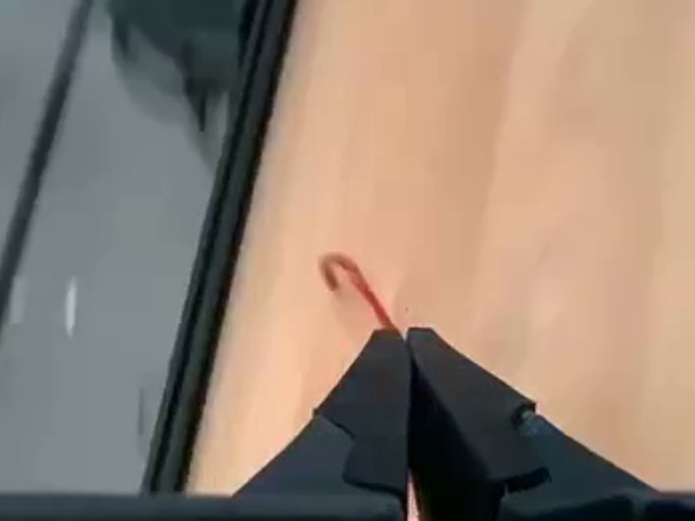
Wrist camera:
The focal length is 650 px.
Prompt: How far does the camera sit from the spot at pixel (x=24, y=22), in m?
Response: 1.917 m

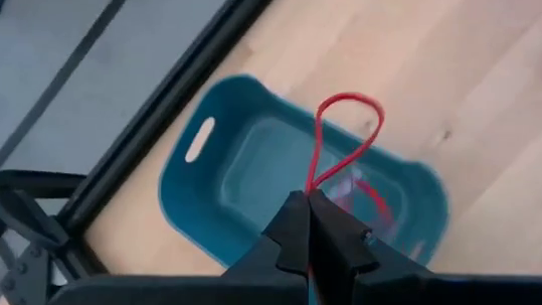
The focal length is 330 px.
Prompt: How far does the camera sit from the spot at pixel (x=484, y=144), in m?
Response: 0.207 m

